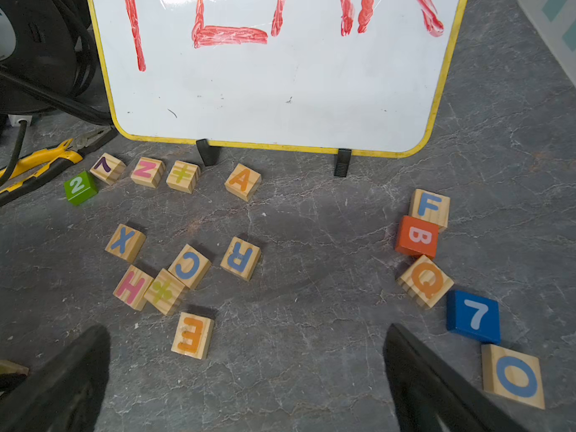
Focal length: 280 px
Prompt: To bring the camera into contact with one of the cube located at x=81, y=188 or the sign block located at x=473, y=313, which needs less travel?
Response: The sign block.

Prompt: Measuring horizontal pixel position from the image's left edge, is the cube located at x=81, y=188 farther from that edge than the sign block located at x=473, y=313?
Response: No.

Prompt: Between the cube located at x=81, y=188 and the image centre, which has the smaller pixel x-coordinate, the object or the centre?
Response: The object.

Prompt: If you spun the picture half a turn, which of the sign block located at x=473, y=313 or the cube located at x=81, y=188 would sit higher in the frame?
Response: The sign block.

Prompt: From the camera's perspective, if the gripper moves sideways to knock the sign block located at x=473, y=313 aside, is the gripper side farthest from the sign block located at x=473, y=313 its right or left?
Response: Left.

